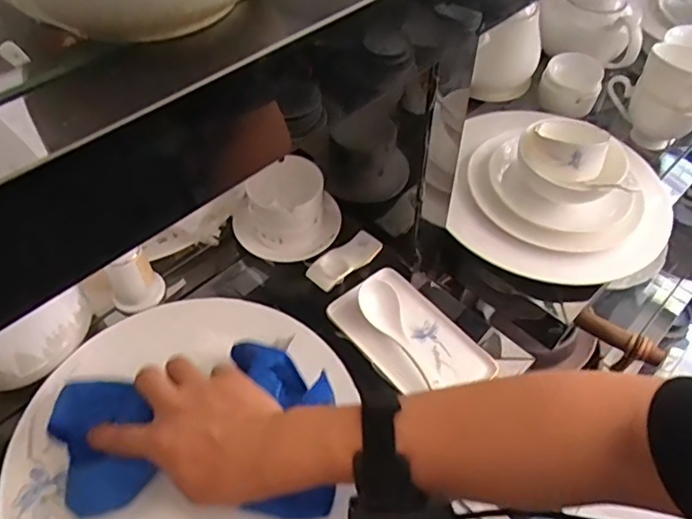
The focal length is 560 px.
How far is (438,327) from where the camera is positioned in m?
0.522

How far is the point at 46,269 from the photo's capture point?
1.546 ft

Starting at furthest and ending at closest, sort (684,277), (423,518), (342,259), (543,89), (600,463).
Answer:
(684,277)
(543,89)
(342,259)
(423,518)
(600,463)

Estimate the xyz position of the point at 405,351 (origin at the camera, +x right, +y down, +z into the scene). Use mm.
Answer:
(53, 83, 497)

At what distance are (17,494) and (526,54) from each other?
0.741 m

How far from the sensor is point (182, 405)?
1.267ft

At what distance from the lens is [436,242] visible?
0.609 meters

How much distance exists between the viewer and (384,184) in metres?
0.608

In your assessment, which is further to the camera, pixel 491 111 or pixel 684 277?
pixel 684 277

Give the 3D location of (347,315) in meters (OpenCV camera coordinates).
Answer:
(0.001, 0.052, 0.518)

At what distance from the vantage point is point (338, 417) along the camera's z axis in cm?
36.3

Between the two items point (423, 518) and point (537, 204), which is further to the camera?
point (537, 204)

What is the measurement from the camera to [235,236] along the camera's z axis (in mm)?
581

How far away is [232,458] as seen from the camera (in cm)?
35.6

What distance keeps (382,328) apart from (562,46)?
596 millimetres

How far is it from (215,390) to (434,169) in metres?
0.365

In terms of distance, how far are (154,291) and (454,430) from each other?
1.099ft

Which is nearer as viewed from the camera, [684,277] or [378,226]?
[378,226]

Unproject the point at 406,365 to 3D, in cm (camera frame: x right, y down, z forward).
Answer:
(5.3, 9.3, 49.0)

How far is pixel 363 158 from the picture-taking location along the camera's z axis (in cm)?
59.2

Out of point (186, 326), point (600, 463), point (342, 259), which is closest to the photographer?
point (600, 463)

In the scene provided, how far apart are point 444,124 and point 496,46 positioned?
17.7cm

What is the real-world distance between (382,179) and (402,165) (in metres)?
0.038
